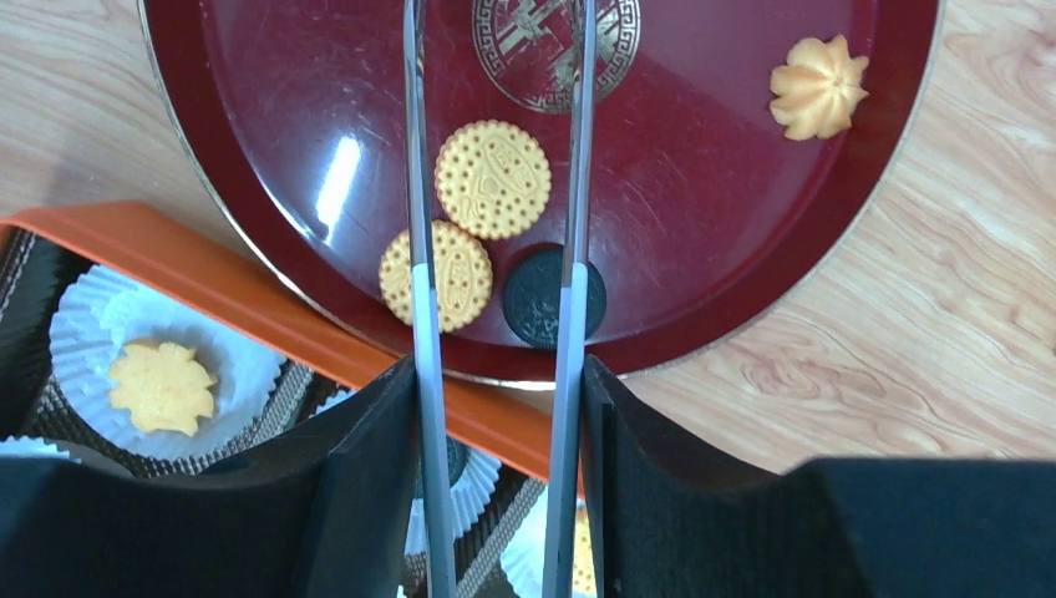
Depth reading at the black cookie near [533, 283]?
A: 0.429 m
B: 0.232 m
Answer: B
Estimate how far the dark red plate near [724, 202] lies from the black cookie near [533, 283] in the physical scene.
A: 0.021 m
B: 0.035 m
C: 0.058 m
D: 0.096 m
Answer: D
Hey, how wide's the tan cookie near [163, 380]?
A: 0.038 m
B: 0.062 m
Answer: A
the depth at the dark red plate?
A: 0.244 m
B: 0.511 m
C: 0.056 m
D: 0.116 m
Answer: A
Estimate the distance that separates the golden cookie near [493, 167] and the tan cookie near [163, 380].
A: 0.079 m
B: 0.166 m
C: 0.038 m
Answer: B
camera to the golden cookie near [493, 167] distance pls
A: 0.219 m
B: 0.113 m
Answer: A
